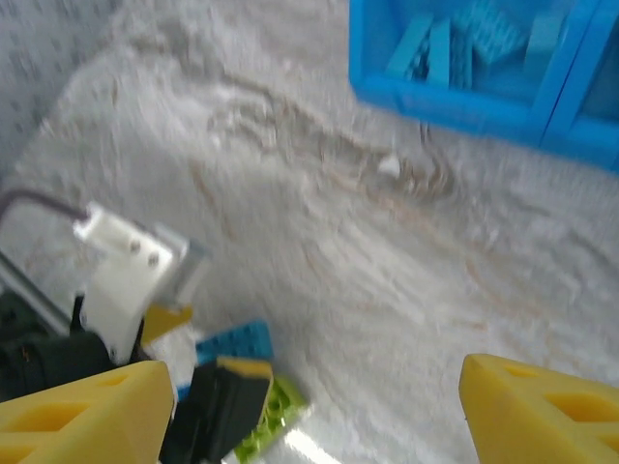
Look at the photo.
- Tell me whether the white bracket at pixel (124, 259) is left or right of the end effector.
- Left.
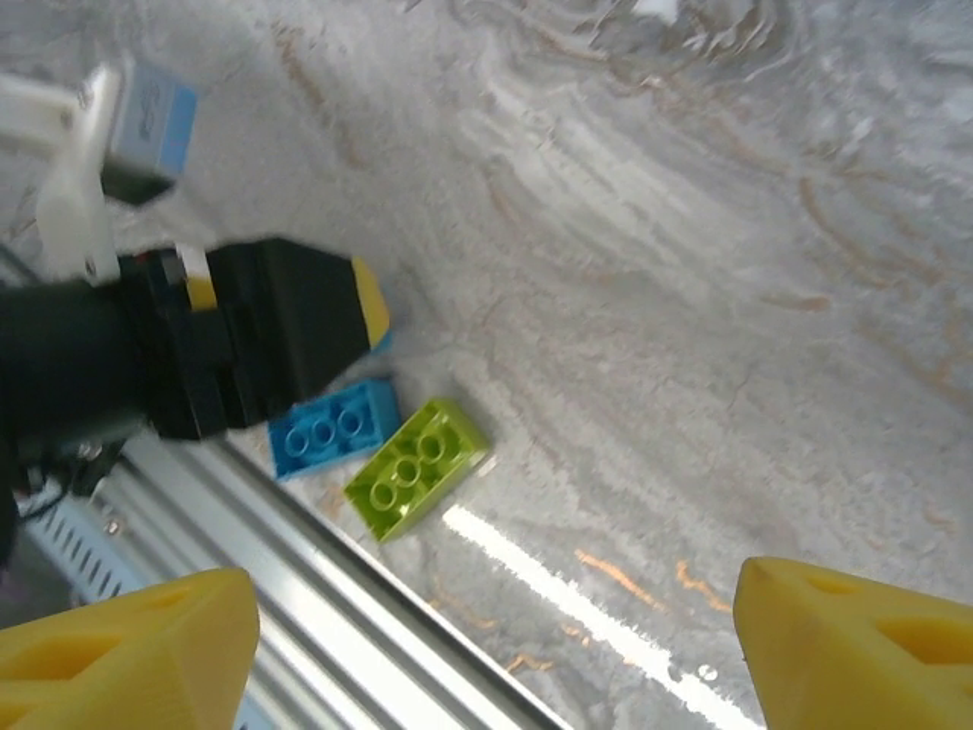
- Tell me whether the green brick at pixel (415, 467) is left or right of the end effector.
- Left.
